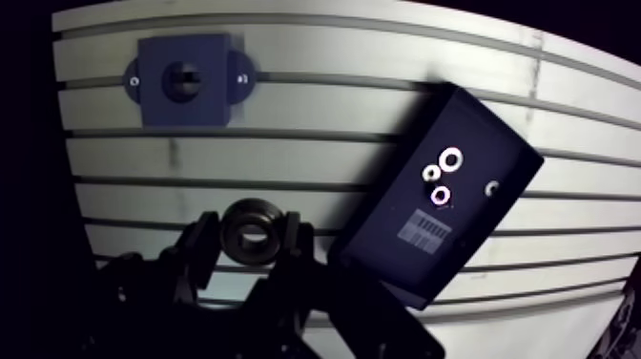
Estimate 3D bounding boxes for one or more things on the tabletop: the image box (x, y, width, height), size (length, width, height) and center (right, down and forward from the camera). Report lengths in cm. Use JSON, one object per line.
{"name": "blue block with hole", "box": [123, 33, 133, 94], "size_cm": [11.5, 7.5, 2.6], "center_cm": [-11.2, -8.3, 28.1]}

